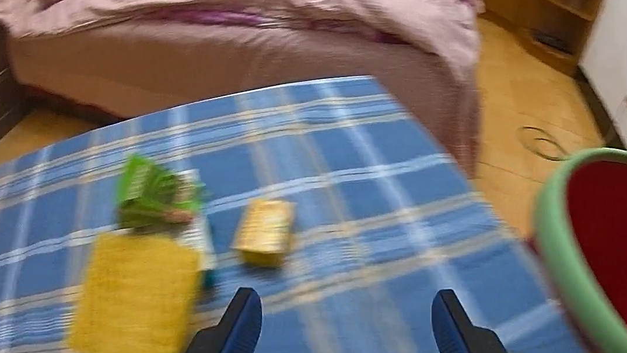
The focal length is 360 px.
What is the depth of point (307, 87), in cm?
35.7
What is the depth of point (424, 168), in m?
0.286
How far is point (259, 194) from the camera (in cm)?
25.0
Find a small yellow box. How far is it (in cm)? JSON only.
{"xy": [262, 236], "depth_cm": 20.6}
